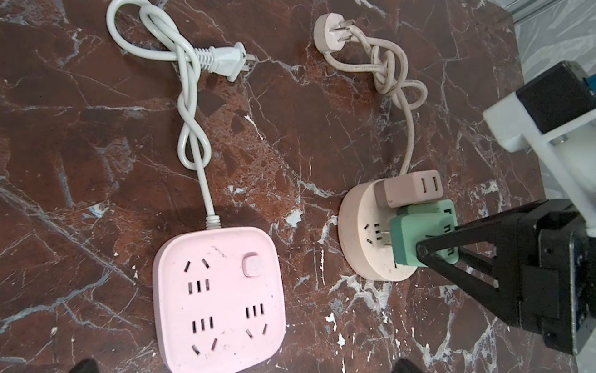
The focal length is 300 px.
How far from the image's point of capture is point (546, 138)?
0.210 meters

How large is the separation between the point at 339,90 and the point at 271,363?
0.925 ft

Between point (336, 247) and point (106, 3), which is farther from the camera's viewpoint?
point (336, 247)

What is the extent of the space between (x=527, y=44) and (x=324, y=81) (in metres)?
0.578

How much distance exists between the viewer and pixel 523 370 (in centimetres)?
49.3

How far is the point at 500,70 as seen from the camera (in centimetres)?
63.2

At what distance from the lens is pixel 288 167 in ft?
1.021

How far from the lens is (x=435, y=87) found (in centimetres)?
49.4

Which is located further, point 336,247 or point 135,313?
point 336,247

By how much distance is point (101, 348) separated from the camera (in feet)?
0.615

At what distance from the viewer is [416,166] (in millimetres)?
434

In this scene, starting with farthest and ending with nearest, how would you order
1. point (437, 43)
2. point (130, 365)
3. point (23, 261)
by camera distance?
1. point (437, 43)
2. point (130, 365)
3. point (23, 261)

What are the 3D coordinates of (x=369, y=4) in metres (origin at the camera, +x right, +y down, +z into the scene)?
(0.088, -0.222, 0.438)

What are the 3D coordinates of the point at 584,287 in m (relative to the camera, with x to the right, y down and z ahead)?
(0.157, 0.054, 0.198)

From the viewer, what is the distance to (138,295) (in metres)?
0.208

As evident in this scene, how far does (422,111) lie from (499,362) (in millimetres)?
340

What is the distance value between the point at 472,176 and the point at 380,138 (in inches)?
7.69

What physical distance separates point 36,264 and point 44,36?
155 millimetres

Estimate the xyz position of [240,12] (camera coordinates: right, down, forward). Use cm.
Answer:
(-6.0, -16.3, 31.2)

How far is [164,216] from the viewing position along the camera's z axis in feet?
0.754

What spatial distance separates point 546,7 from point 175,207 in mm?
814

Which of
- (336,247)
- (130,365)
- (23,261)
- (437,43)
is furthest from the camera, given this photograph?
(437,43)
